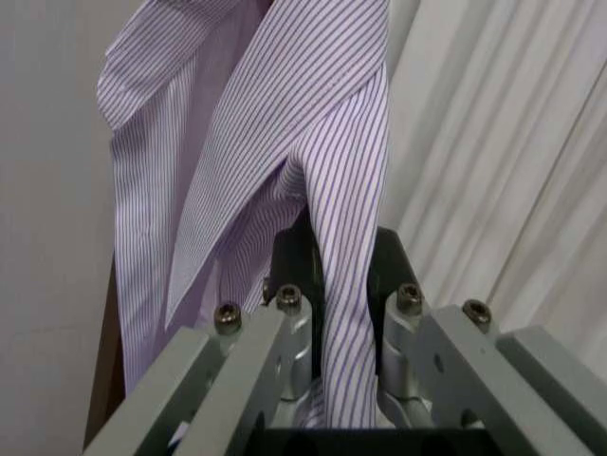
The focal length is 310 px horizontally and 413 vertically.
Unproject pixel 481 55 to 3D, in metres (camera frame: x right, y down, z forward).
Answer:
(0.265, -0.193, 0.449)

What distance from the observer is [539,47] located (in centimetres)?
40.9

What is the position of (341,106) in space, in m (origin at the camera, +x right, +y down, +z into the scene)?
(0.016, -0.036, 0.119)

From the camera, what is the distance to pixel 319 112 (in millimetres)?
119

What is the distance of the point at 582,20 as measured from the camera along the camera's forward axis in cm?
38.4

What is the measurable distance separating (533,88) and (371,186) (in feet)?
1.45

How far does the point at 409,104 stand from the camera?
519 millimetres

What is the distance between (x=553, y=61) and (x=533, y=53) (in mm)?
24

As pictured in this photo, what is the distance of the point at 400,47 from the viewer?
1.732 feet

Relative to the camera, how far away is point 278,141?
4.97 inches

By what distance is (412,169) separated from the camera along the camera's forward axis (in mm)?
520

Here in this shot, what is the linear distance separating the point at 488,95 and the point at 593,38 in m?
0.12

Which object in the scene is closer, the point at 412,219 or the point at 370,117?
the point at 370,117

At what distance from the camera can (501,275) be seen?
457 mm

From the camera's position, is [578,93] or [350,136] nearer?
[350,136]

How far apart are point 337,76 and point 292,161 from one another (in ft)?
0.10

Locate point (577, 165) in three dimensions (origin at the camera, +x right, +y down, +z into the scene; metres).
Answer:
(0.366, -0.064, 0.403)

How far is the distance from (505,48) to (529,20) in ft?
0.12

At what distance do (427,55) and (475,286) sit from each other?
0.939 feet

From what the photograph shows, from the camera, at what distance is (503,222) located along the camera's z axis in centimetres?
44.8

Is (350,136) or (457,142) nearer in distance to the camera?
(350,136)
